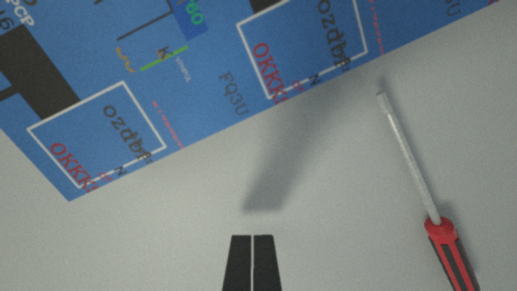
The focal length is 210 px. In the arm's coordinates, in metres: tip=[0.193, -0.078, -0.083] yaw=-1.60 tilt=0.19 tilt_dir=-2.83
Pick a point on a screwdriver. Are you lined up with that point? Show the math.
Screwdriver: at (436, 225)
Spot straight below the gripper: (250, 222)
Offset right in the image ≈ 0.098 m
Offset up in the image ≈ 0.000 m
Image right, in the arm's axes = (cos(yaw), sin(yaw)) = (cos(-1.60), sin(-1.60)) = (-0.029, -1.000)
Image up, in the arm's axes = (-sin(yaw), cos(yaw)) = (1.000, -0.029)
Move = offset right · image right + offset up · image up = 0.098 · (-0.029, -1.000) + 0.000 · (1.000, -0.029) = (-0.003, -0.098) m
Target = tip + move = (0.193, -0.078) + (-0.003, -0.098) = (0.190, -0.176) m
Distance to move = √((-0.003)² + (-0.098)²) = 0.098 m
Lined up (within 0.02 m)? 0.098 ≥ 0.02, so no
